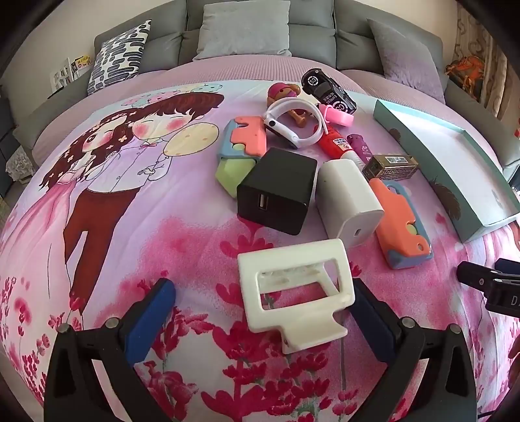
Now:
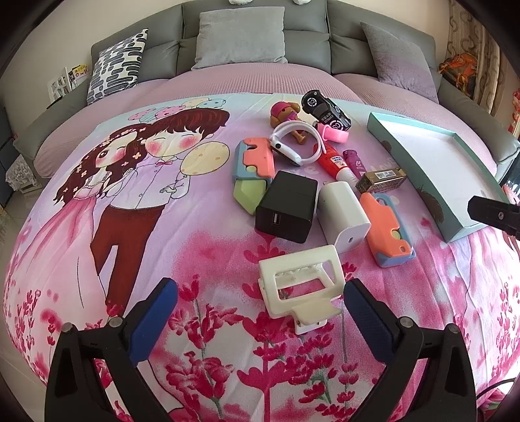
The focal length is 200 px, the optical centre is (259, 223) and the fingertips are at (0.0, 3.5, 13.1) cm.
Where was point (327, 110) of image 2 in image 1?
[330, 90]
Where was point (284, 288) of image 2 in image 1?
[269, 293]
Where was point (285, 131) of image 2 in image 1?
[282, 110]
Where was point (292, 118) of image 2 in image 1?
[290, 96]
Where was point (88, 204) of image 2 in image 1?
[68, 188]
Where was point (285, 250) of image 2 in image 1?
[273, 243]
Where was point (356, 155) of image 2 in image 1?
[362, 140]
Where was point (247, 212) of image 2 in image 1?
[229, 194]
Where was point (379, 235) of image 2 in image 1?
[392, 229]
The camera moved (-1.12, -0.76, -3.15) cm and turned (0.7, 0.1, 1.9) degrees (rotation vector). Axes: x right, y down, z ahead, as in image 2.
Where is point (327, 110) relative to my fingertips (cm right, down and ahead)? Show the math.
In image 1: (330, 90)
Lens distortion: too large to triangulate
Depth by eye ≈ 20.4 cm
Right of the camera ≈ 8.3 cm
Down from the camera ≈ -13.7 cm
From the fingertips = (right, down, depth) − fingertips = (8.3, -13.7, 20.4) − (0.0, 3.5, 13.1) = (8.3, -17.2, 7.3) cm
Between the fingers? no
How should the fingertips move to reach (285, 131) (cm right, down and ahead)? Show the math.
In image 1: (282, 110)
Lens distortion: too large to triangulate
Depth by eye ≈ 21.0 cm
Right of the camera ≈ 3.1 cm
Down from the camera ≈ -10.5 cm
From the fingertips = (right, down, depth) − fingertips = (3.1, -10.5, 21.0) − (0.0, 3.5, 13.1) = (3.1, -14.0, 7.9) cm
Between the fingers? no
